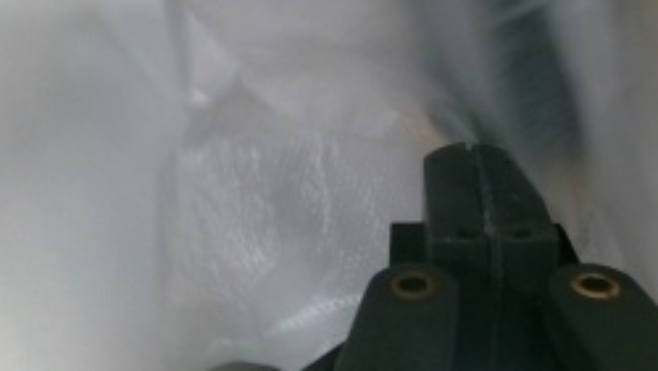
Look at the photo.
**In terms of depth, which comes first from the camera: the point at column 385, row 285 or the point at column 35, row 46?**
point at column 385, row 285

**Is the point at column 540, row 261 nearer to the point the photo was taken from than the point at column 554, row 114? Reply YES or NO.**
YES

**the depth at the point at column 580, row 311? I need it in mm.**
60

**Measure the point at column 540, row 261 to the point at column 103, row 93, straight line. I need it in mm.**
172

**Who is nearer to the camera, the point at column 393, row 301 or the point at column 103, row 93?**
point at column 393, row 301

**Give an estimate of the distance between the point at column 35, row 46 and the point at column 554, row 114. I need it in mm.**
203

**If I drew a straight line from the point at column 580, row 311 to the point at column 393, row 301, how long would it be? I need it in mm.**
21

